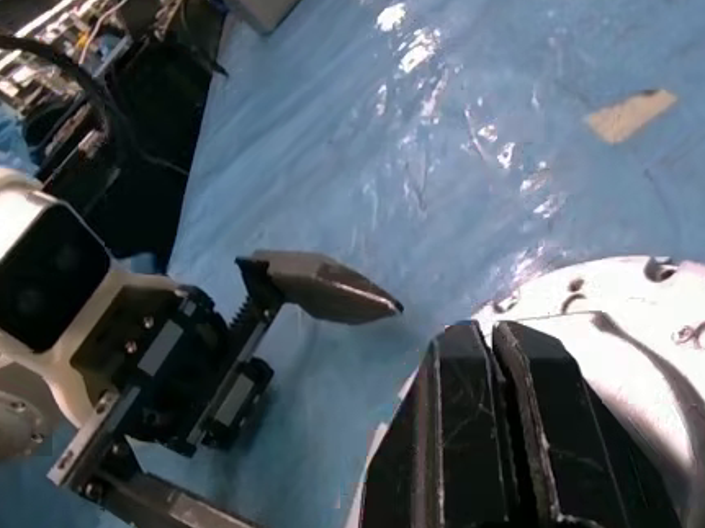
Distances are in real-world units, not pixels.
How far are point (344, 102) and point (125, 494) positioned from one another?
26.9cm

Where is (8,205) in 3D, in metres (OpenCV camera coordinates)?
(-0.103, -0.018, 0.203)

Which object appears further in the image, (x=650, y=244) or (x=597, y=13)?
(x=597, y=13)

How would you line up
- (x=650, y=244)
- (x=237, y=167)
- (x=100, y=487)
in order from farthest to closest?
1. (x=237, y=167)
2. (x=100, y=487)
3. (x=650, y=244)

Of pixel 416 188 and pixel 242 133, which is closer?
pixel 416 188

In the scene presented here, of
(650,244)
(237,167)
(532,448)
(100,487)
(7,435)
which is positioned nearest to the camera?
(532,448)

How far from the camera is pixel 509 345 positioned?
8.9 cm

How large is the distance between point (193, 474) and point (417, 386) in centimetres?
20.8

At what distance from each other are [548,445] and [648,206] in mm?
127

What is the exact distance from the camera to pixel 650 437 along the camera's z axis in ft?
0.315

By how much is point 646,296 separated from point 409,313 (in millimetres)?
111

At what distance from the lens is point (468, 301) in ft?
0.669

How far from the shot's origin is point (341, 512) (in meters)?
0.191

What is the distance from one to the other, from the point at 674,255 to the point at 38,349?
193mm

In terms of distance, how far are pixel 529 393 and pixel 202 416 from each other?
7.36 inches

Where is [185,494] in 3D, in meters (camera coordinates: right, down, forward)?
(-0.049, 0.069, 0.194)

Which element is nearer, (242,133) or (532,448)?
(532,448)

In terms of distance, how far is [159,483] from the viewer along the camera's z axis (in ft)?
0.667

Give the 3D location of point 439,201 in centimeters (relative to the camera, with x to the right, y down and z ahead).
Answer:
(3.4, -2.4, 25.1)

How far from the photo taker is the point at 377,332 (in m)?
0.231

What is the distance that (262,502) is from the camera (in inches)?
8.74

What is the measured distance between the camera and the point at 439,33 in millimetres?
354

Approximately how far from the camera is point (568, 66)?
0.793 feet
